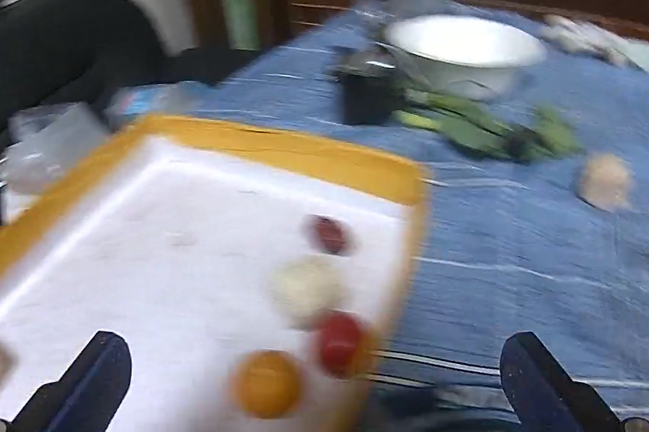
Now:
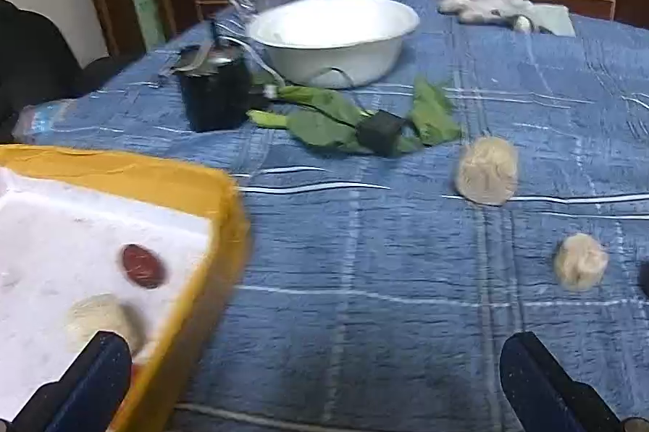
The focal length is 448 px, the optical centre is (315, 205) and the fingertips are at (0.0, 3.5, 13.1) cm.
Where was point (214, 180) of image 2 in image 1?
[408, 168]
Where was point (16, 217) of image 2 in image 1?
[175, 185]
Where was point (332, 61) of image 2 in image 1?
[471, 75]
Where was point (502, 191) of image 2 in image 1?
[615, 198]
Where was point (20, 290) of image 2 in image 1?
[196, 251]
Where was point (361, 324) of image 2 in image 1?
[524, 293]
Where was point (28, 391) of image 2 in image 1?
[223, 344]
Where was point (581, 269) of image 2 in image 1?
out of view
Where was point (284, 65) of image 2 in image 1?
[429, 75]
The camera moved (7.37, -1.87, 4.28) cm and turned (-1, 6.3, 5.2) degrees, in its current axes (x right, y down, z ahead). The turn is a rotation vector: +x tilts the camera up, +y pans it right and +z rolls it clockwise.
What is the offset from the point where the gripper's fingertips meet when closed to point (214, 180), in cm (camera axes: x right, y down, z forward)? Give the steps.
Same point in image 1: (408, 168)
Lens distortion: small
Without the rotation = (408, 168) rotated by (1, -6.3, -5.2) degrees = (354, 155)
Parallax in x = 354 - 214 = 140 px
Pixels from centre = 354 - 315 = 39 px
Depth = (focal length * move right - pixels from centre * move ahead) / parallax = (448 * 7.37 - 39 * 4.28) / 140 = (3301.76 - 166.92) / 140 = 3134.84 / 140 = 22.4 cm
Right of the camera: about -5.2 cm
Down from the camera: about -1.3 cm
From the fingertips = (right, down, depth) - fingertips = (-5.2, -1.3, 22.4) - (0.0, 3.5, 13.1) = (-5.2, -4.8, 9.3) cm
Would closing now pinch that exact spot? no
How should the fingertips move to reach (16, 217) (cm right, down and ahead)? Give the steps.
Same point in image 1: (175, 185)
Lens distortion: too large to triangulate
Estimated depth: about 27.1 cm
Right of the camera: about -21.6 cm
Down from the camera: about 0.8 cm
From the fingertips = (right, down, depth) - fingertips = (-21.6, 0.8, 27.1) - (0.0, 3.5, 13.1) = (-21.6, -2.7, 14.0) cm
Would closing now pinch that exact spot? no
